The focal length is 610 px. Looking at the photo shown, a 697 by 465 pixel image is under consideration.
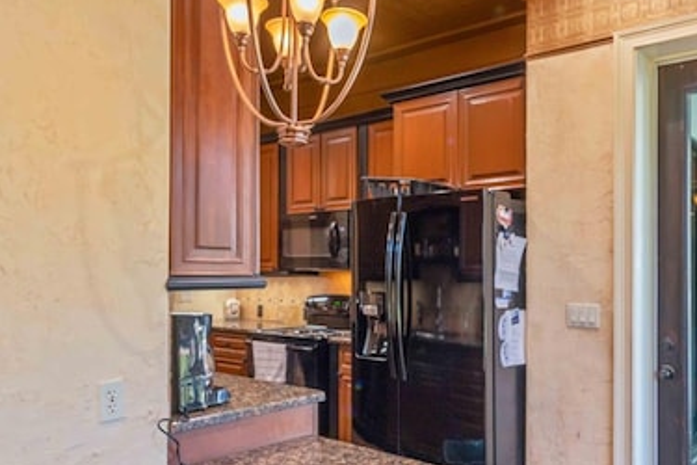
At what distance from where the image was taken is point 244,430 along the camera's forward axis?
2001 millimetres

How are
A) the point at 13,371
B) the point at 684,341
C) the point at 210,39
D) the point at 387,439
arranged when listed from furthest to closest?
the point at 387,439, the point at 684,341, the point at 210,39, the point at 13,371

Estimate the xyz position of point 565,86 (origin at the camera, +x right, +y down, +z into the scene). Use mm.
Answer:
(1065, -708, 2970)

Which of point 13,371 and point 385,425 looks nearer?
point 13,371

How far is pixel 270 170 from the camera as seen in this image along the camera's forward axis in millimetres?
5229

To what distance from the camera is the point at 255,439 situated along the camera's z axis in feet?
6.64

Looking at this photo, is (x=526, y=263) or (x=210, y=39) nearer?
(x=210, y=39)

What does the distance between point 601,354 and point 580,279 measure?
0.36m

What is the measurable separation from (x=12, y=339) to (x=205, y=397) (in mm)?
596

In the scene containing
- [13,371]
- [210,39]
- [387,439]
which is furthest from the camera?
[387,439]

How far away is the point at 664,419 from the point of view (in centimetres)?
272

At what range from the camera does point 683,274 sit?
273 cm

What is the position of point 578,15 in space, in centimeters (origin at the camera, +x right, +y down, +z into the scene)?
(112, -104, 296)

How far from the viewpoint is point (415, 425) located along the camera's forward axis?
10.3 feet

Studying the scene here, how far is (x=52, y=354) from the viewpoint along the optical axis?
1608mm

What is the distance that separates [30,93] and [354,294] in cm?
224

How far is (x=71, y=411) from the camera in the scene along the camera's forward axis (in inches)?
64.1

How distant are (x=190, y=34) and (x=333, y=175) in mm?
2796

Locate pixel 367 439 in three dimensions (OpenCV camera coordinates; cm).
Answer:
(11, 120, 346)

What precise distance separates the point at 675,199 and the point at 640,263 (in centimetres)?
35

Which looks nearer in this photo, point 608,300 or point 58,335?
point 58,335

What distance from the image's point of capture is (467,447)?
290cm

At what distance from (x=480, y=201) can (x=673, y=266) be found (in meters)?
0.95
